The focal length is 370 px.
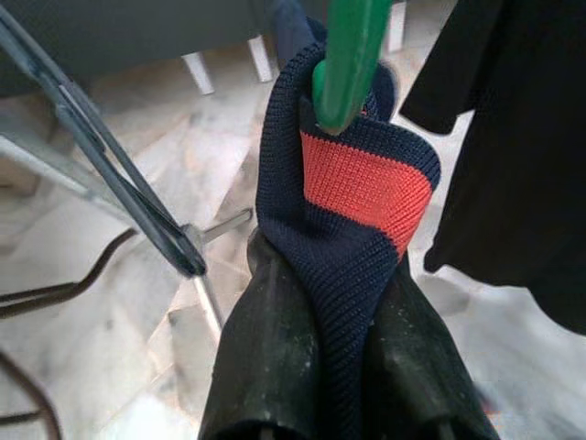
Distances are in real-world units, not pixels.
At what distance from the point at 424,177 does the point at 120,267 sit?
950 millimetres

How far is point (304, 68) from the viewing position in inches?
2.92

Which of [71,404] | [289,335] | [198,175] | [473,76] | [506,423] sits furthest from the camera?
[198,175]

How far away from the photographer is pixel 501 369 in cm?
65.6

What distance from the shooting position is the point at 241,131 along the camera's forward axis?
1025mm

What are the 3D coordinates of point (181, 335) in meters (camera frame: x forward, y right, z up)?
(0.789, -0.251, -0.248)

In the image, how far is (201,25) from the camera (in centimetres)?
85.2

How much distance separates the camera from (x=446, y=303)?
72.2cm

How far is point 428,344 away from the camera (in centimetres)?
5.6

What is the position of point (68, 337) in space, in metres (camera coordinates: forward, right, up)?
(0.835, -0.531, -0.269)

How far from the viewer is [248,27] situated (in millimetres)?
869

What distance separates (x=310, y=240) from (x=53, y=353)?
0.98 meters

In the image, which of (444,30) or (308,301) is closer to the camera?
(308,301)

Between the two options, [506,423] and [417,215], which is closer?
[417,215]

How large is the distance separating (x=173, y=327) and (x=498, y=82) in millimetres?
742

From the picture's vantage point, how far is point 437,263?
72.8 centimetres

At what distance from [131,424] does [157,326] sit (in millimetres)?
194
